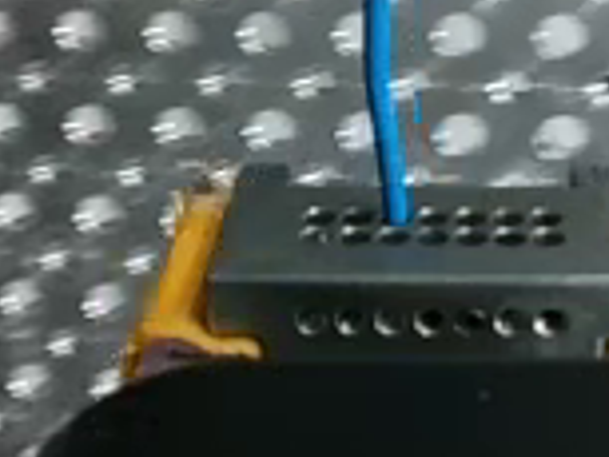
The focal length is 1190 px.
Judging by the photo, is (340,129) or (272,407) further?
(340,129)

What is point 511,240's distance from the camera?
125 mm

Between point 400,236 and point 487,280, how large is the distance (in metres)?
0.013

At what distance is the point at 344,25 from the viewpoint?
0.780ft

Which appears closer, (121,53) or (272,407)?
(272,407)

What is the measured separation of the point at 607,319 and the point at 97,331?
0.566 feet

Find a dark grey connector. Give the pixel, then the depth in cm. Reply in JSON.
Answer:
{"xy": [423, 248], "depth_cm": 12.5}

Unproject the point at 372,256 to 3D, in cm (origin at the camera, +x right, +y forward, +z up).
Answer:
(0.7, 12.4, -0.3)

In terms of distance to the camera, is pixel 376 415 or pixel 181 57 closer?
pixel 376 415

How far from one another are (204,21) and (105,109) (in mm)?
30

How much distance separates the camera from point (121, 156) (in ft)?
0.851

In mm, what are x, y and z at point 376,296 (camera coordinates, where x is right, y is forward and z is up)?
(7, 121, -7)

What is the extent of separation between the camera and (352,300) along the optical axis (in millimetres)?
122

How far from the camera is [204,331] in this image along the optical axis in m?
0.130

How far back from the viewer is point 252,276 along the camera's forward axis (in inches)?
4.88

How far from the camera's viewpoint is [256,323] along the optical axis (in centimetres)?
12.7

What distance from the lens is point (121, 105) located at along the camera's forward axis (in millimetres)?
256

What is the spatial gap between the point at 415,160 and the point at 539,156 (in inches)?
0.99
